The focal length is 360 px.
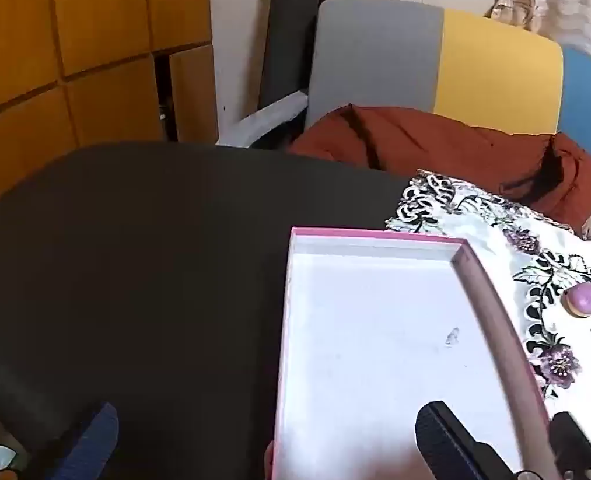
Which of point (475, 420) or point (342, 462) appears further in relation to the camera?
point (475, 420)

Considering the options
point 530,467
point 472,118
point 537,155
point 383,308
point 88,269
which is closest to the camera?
point 530,467

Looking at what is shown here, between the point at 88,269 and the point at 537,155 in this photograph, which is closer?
the point at 88,269

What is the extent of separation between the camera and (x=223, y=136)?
0.768 m

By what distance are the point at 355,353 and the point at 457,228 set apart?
25.6 cm

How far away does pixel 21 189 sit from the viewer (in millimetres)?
559

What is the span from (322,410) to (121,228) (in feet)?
1.108

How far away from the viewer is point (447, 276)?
1.152 ft

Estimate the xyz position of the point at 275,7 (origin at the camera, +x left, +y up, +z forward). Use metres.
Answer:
(0.051, 0.830, 1.074)

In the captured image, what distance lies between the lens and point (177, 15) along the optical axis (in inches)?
42.67

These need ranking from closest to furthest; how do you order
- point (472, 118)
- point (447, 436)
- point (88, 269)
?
1. point (447, 436)
2. point (88, 269)
3. point (472, 118)

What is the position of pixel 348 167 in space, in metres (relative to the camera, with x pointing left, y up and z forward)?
(-0.086, 0.118, 0.570)

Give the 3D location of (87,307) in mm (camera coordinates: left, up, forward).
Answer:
(204, -61, 306)

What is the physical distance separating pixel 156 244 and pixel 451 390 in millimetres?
338

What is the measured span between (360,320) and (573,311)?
264 mm

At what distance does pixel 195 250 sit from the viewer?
0.381 meters

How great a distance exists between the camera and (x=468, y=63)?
860mm

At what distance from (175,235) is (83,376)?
0.661 ft

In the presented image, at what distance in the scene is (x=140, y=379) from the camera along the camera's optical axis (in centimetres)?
24.4

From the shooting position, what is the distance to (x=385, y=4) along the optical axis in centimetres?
89.9

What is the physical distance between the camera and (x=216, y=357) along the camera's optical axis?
0.265 meters

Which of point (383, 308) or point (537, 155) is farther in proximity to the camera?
point (537, 155)

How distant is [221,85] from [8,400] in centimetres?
150.1
